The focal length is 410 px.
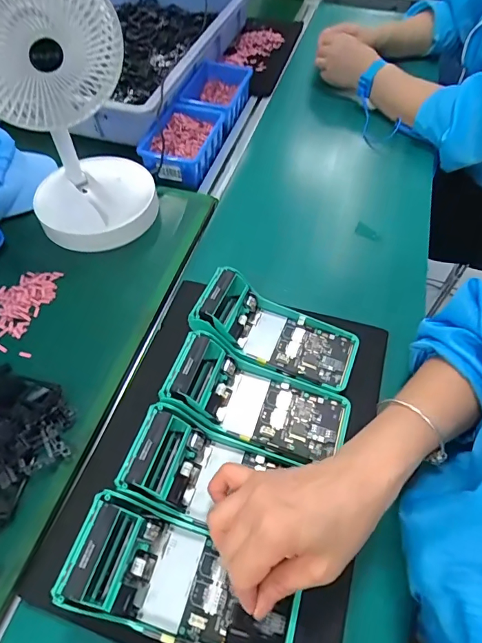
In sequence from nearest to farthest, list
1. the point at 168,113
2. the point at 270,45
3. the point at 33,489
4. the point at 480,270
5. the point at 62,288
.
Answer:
1. the point at 33,489
2. the point at 62,288
3. the point at 168,113
4. the point at 270,45
5. the point at 480,270

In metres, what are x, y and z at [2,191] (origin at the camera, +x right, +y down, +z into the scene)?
(-0.315, -0.172, 0.536)

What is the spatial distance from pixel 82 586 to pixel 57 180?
47.9cm

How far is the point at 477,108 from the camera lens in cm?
61.3

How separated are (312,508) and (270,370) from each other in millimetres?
162

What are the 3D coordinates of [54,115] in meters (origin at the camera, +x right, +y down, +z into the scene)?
(-0.204, -0.225, 0.444)

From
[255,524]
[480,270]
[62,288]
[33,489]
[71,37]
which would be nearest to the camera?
[255,524]

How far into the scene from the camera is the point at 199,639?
0.297 m

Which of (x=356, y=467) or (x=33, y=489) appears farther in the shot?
(x=33, y=489)

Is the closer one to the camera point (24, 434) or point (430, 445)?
point (430, 445)

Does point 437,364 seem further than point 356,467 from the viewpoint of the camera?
Yes

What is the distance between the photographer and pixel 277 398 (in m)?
0.405

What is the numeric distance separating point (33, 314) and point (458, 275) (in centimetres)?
94.0

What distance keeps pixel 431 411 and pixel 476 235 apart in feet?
2.068

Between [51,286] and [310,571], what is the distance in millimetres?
405

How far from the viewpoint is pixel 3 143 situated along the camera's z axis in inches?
21.63

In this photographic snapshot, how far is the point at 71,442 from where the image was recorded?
38.1cm

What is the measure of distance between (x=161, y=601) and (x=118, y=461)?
13.0 cm

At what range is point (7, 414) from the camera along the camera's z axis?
1.240ft

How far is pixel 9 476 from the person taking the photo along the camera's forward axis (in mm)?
355

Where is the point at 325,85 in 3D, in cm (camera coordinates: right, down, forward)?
(16.0, -44.9, 77.1)

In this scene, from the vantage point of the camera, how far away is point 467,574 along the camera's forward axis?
228 mm

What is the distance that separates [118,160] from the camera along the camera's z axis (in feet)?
1.862
